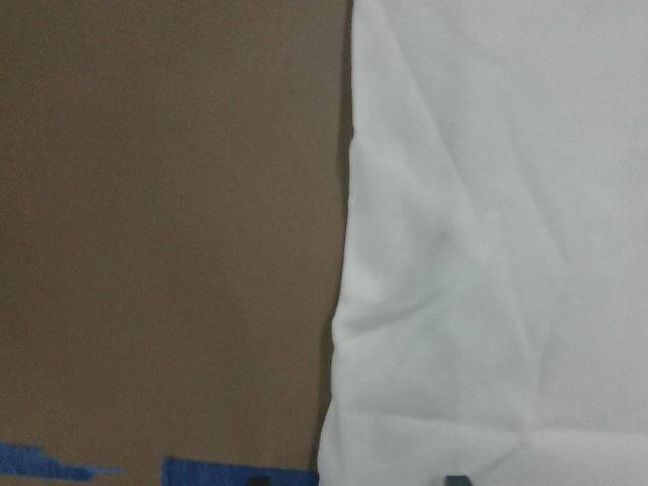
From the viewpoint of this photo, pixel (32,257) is 140 millimetres away.
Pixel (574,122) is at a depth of 148 millimetres.
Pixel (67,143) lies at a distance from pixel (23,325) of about 56 millimetres.
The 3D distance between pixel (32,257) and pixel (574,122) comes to 171 millimetres.
